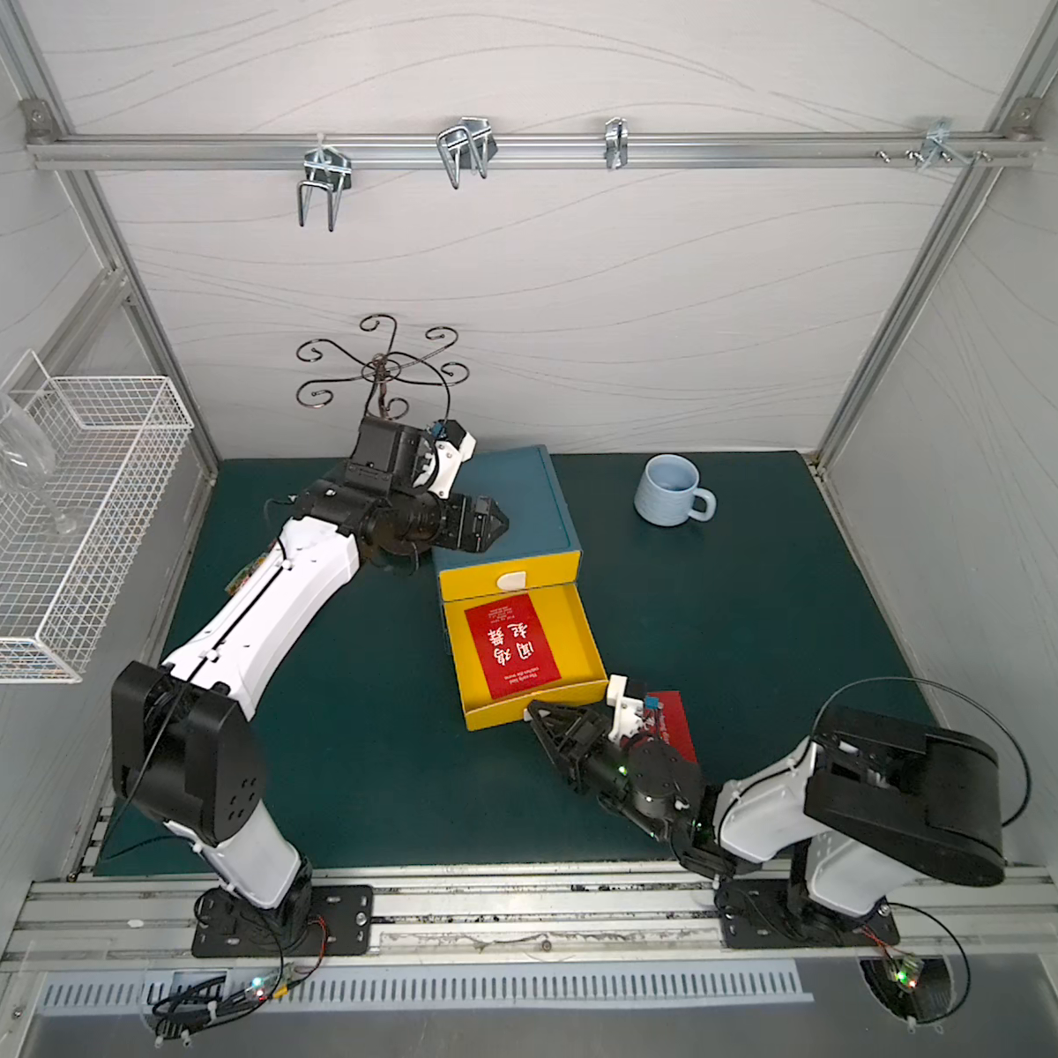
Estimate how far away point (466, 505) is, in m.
0.73
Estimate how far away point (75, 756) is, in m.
0.85
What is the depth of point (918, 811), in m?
0.46
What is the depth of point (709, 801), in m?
0.69
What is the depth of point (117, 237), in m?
0.91
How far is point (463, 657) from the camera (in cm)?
89.3
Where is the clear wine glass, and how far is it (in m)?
(3, 446), 0.673 m
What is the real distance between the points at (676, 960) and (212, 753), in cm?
60.7
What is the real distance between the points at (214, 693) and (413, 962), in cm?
48.0
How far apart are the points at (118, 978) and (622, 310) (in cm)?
107.8
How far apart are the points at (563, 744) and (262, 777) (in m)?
0.35
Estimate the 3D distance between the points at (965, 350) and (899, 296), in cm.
14.5
